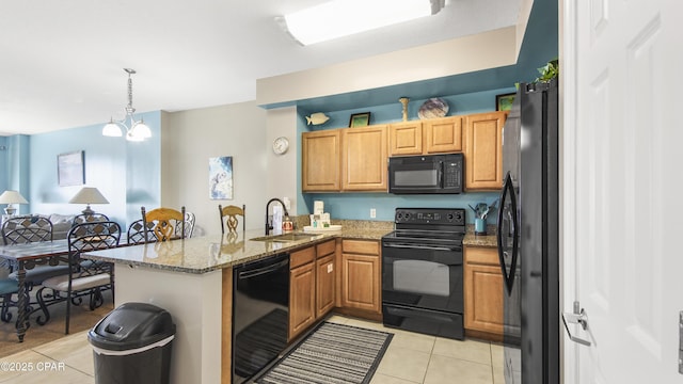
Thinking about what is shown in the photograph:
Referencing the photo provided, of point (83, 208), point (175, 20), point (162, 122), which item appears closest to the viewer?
point (175, 20)

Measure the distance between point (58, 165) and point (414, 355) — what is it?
333 inches

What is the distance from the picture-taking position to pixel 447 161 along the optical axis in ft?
10.1

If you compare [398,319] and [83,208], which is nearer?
[398,319]

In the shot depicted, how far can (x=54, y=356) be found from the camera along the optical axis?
8.02ft

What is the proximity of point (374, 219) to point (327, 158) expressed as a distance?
0.93 metres

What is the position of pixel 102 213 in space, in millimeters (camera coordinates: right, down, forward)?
(-4731, 434, 6105)

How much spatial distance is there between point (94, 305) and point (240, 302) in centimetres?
282

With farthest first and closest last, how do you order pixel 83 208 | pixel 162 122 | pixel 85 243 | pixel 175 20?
pixel 83 208 → pixel 162 122 → pixel 85 243 → pixel 175 20

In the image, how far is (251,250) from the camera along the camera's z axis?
88.0 inches

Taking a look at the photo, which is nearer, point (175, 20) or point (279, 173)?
point (175, 20)

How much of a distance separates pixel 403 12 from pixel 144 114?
5.12 m

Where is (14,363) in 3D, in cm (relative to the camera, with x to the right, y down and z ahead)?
(-249, 130, 234)

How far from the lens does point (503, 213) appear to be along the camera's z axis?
1726mm

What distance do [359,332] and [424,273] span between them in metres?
0.82

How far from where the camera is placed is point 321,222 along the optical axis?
3.52 meters

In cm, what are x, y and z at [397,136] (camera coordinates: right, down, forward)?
(60, -60, 332)

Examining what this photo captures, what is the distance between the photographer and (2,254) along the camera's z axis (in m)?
2.79

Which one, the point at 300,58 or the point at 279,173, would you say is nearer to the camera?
the point at 300,58

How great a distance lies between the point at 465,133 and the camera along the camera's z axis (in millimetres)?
3025

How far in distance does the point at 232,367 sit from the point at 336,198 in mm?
2371

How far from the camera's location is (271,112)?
12.8ft

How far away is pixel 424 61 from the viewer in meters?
2.96
